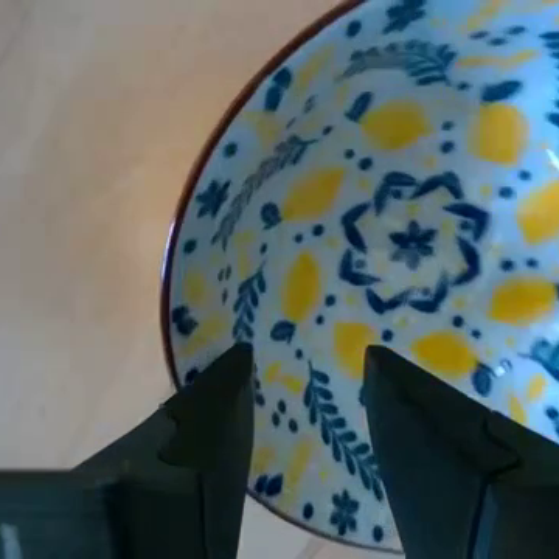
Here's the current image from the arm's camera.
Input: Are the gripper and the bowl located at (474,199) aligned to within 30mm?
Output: No.
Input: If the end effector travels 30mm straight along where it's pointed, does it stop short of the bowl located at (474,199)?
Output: Yes.
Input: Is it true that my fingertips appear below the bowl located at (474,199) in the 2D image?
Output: Yes.
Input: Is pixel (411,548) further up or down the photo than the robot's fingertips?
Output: Down.
